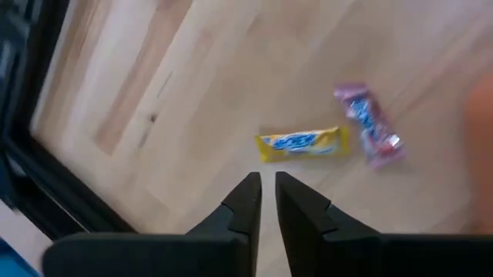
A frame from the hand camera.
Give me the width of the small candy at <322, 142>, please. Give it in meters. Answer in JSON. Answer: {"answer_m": 0.018}
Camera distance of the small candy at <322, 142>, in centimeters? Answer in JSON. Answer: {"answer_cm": 17.0}
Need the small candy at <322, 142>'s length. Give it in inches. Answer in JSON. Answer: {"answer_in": 2.4}
